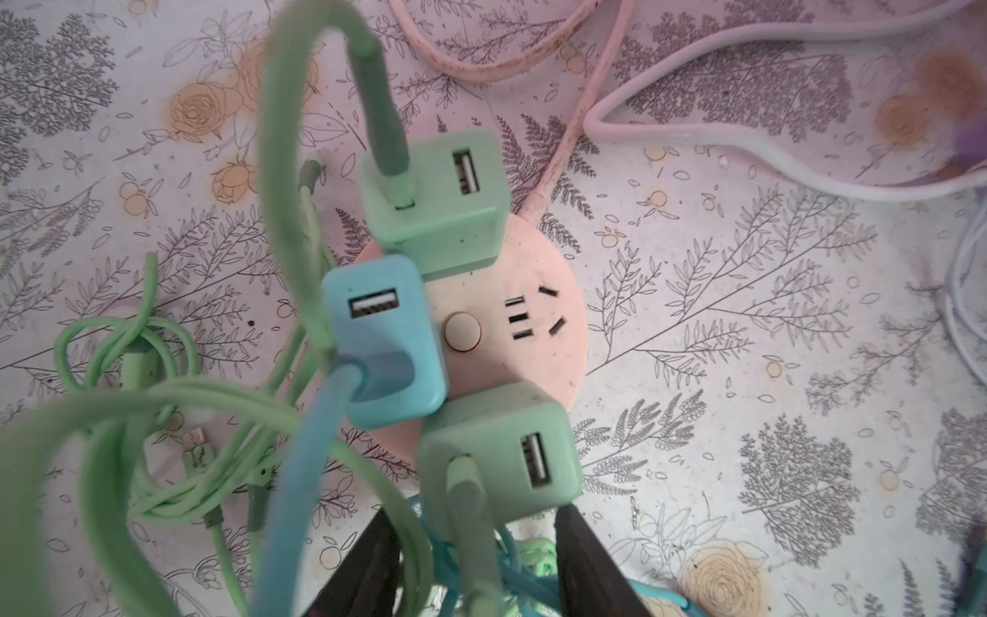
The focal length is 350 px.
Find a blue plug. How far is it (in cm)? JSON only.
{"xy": [384, 342], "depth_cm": 8.8}
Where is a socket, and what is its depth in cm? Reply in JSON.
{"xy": [533, 368], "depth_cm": 13.0}
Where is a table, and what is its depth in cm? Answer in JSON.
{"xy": [748, 374], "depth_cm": 16.6}
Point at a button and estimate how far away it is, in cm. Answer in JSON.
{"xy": [461, 331], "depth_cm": 12.6}
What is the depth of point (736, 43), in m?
0.185
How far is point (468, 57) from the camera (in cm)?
17.7
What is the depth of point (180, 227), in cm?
16.1
